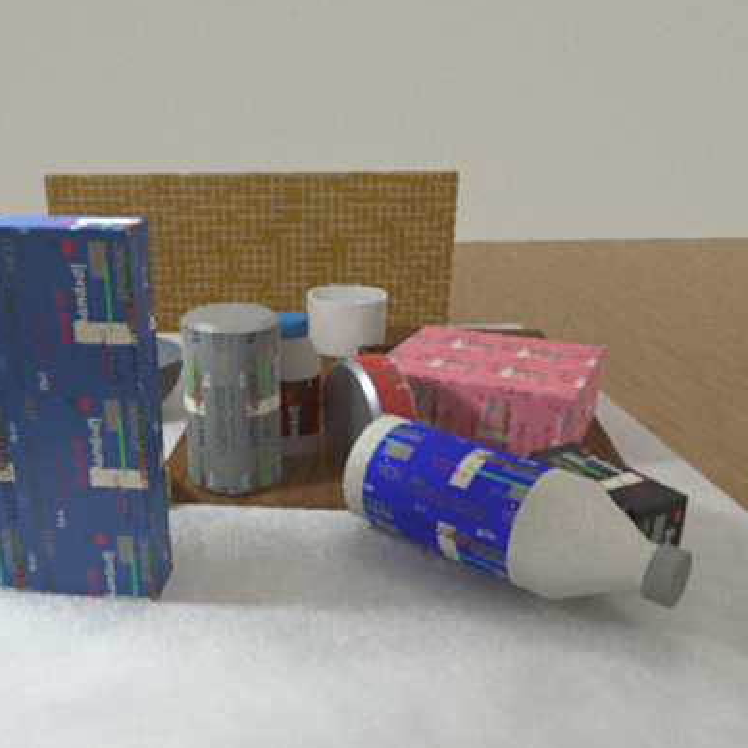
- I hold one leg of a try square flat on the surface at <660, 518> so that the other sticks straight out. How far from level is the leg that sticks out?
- 0 deg
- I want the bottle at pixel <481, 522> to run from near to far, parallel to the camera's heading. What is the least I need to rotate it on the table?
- 52 deg
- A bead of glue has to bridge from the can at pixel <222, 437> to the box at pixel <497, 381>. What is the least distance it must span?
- 4 in
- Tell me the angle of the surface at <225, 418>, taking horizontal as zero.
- 90 deg
